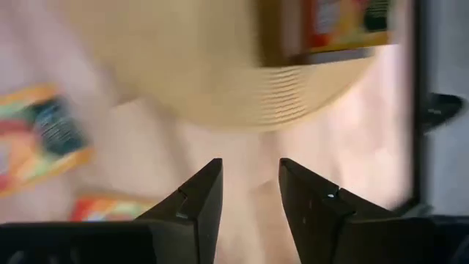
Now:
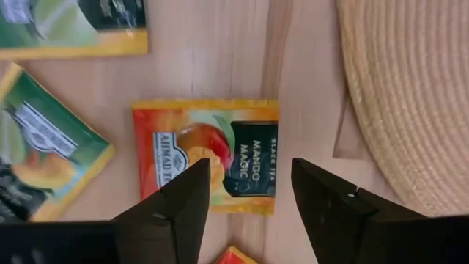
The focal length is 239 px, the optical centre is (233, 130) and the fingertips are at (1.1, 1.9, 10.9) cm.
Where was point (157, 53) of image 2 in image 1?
out of view
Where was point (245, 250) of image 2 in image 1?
[98, 191]
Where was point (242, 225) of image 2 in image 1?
[81, 177]
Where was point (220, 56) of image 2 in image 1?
out of view
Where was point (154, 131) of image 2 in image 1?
out of view
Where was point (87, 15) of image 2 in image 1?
out of view
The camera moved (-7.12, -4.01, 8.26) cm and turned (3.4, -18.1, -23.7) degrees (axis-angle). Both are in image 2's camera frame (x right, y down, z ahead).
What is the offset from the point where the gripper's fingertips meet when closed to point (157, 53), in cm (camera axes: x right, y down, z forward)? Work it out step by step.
Match in image 1: out of view, so can't triangulate
Depth by eye ≈ 11.8 cm
Right of the camera = (x - centre x) * depth / focal length = (157 - 233) * 11.8 / 239 = -3.8 cm
Down from the camera = (y - centre y) * depth / focal length = (53 - 130) * 11.8 / 239 = -3.8 cm
From the fingertips = (right, down, depth) - fingertips = (-3.8, -3.8, 11.8) - (1.1, 1.9, 10.9) = (-4.9, -5.7, 0.9) cm
Between the fingers? no
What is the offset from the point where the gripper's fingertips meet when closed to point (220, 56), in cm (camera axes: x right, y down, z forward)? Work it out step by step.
Match in image 1: out of view, so can't triangulate
Depth by eye ≈ 11.8 cm
Right of the camera = (x - centre x) * depth / focal length = (220 - 233) * 11.8 / 239 = -0.6 cm
Down from the camera = (y - centre y) * depth / focal length = (56 - 130) * 11.8 / 239 = -3.7 cm
From the fingertips = (right, down, depth) - fingertips = (-0.6, -3.7, 11.8) - (1.1, 1.9, 10.9) = (-1.7, -5.6, 0.9) cm
Between the fingers? no
